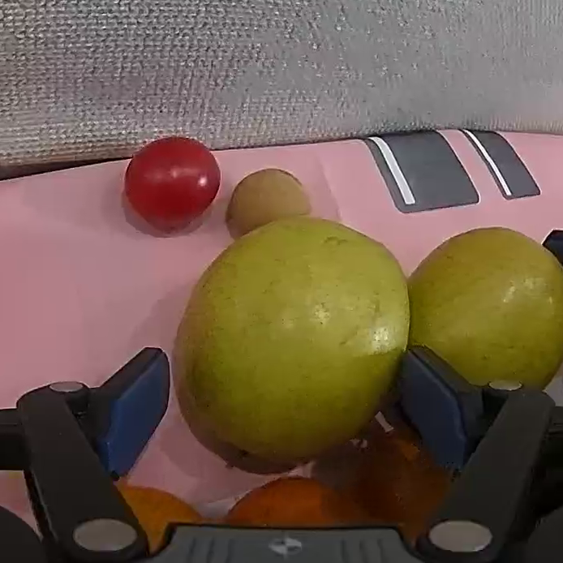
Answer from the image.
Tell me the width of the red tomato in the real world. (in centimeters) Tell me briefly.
The breadth of the red tomato is about 3.2 centimeters.
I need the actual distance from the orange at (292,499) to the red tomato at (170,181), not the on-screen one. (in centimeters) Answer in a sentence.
The direct distance between the orange at (292,499) and the red tomato at (170,181) works out to 10.7 centimeters.
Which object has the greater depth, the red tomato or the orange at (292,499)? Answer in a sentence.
Comparing the orange at (292,499) and the red tomato, the more distant object is the red tomato.
